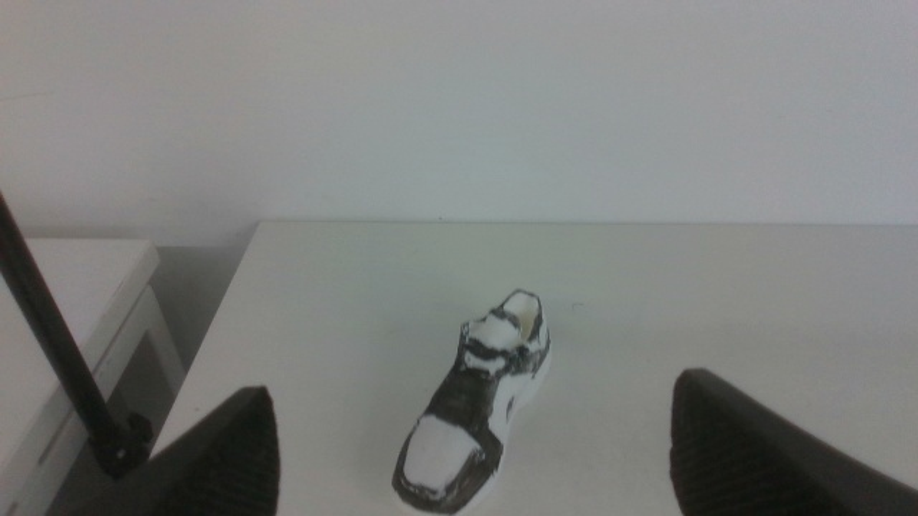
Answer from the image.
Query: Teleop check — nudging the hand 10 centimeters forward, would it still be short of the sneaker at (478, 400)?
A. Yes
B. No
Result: A. Yes
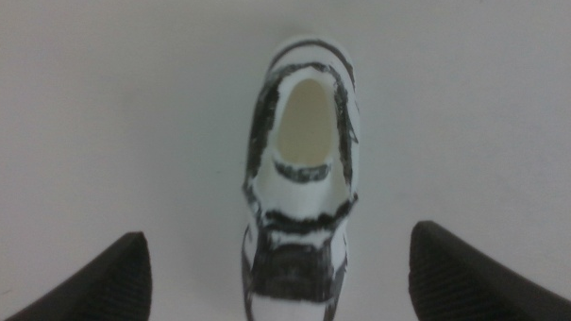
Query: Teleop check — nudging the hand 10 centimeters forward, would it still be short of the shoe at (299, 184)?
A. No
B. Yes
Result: A. No
